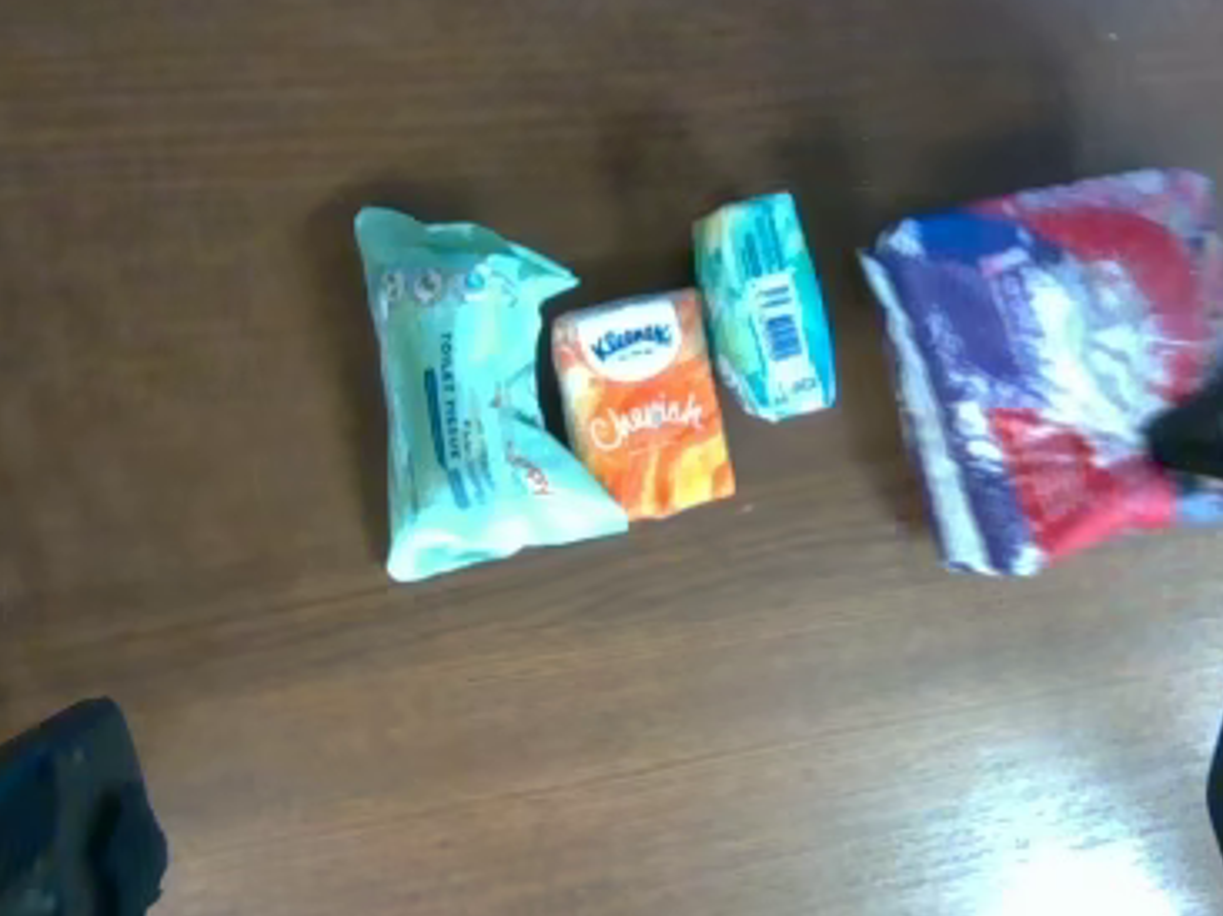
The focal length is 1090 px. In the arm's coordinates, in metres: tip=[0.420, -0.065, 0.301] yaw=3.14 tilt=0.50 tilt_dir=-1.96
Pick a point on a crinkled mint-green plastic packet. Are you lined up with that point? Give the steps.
Crinkled mint-green plastic packet: at (499, 496)
Spot straight below the gripper: (519, 475)
Gap right in the image ≈ -0.006 m
Gap up in the image ≈ -0.007 m
Image right, in the arm's axes = (cos(yaw), sin(yaw)) = (cos(3.14), sin(3.14)) = (-1.000, 0.002)
Image up, in the arm's axes = (-sin(yaw), cos(yaw)) = (-0.002, -1.000)
Move = gap right × image right + gap up × image up = -0.006 × (-1.000, 0.002) + (-0.007) × (-0.002, -1.000) = (0.006, 0.007) m
Goal = tip + move = (0.420, -0.065) + (0.006, 0.007) = (0.426, -0.058) m
Length of the move = √(0.006² + 0.007²) = 0.009 m
Lined up (within 0.02 m)? 0.009 < 0.02, so yes
